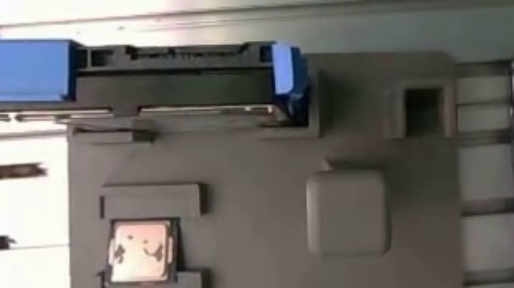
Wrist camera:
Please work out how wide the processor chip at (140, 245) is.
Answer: That'd be about 0.035 m.
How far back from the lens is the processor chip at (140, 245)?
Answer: It's roughly 0.354 m from the lens.
